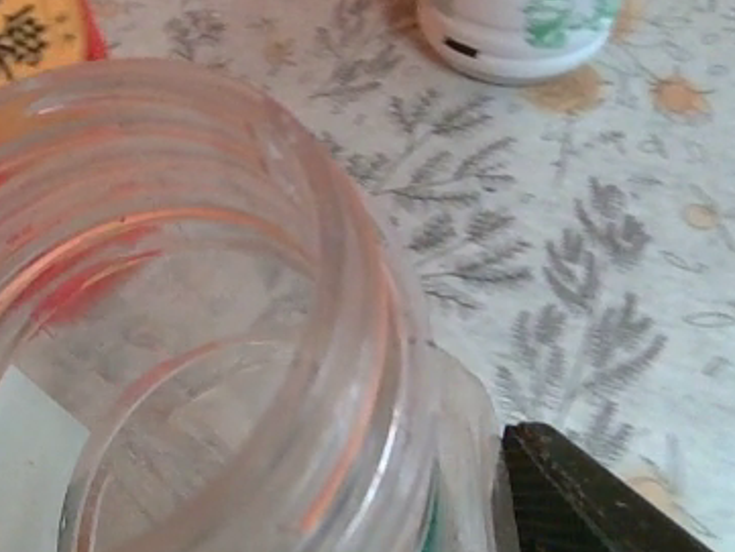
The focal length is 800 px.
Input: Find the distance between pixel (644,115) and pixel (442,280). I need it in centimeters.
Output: About 9.4 cm.
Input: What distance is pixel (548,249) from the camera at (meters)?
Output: It's roughly 0.238 m from the lens.
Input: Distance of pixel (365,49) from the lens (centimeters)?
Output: I'd estimate 28.2 cm.
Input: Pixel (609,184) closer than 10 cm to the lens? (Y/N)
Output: N
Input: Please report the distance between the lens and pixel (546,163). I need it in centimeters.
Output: 25.5 cm.
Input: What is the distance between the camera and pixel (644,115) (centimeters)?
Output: Estimated at 26.6 cm.
